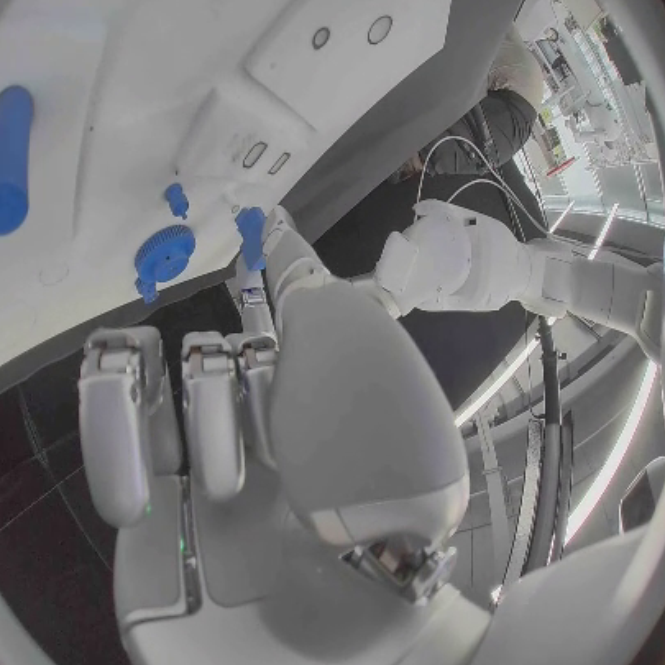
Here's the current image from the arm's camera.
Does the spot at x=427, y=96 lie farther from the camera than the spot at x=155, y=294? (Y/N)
Y

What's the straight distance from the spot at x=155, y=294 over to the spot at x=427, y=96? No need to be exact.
42 centimeters

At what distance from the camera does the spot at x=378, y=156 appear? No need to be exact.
37 centimeters

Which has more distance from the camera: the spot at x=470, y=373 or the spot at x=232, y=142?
The spot at x=470, y=373

